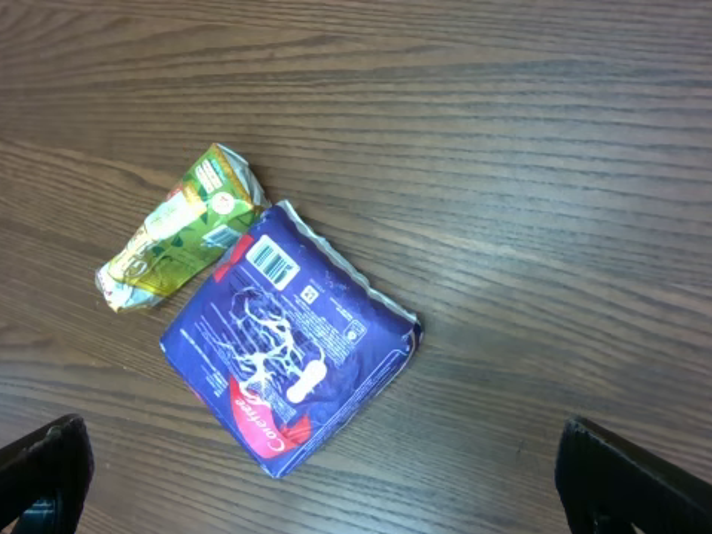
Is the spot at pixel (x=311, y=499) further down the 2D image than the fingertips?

yes

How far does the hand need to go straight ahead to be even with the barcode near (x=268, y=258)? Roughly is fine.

approximately 19 centimetres

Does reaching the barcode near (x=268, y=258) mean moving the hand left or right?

left

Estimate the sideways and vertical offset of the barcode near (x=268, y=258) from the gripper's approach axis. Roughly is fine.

3 centimetres left / 5 centimetres down

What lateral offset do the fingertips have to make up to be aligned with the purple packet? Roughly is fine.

2 centimetres left

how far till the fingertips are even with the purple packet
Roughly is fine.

approximately 17 centimetres

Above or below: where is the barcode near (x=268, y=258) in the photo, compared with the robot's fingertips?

above

